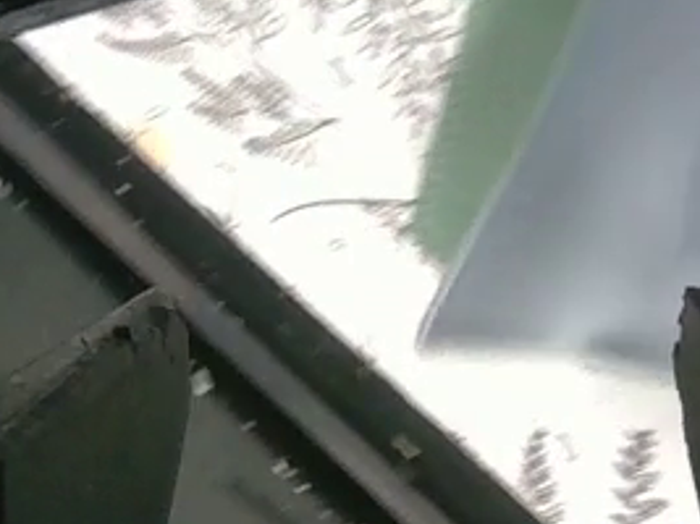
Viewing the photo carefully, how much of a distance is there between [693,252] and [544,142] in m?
0.030

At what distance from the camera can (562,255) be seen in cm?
18.9

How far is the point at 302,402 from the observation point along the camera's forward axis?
0.241m

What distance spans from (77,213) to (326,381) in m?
0.075

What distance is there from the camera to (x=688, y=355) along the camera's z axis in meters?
0.142

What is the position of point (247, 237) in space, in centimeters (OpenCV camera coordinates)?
(-2.0, -0.5, 23.4)

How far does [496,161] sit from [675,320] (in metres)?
0.041

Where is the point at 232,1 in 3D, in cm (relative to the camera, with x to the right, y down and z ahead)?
(-2.3, -5.1, 22.1)

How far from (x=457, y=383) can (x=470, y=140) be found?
0.047m

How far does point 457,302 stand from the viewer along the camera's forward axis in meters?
0.208

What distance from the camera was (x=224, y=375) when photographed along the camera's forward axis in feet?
0.823

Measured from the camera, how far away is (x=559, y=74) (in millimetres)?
179

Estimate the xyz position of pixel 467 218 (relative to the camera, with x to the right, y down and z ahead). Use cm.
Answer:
(2.1, -0.8, 20.2)

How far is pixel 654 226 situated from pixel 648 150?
0.012 meters

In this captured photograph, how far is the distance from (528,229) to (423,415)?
0.048 m

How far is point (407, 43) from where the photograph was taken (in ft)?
0.657

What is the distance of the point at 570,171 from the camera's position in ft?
0.595

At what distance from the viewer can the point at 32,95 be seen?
0.267 meters
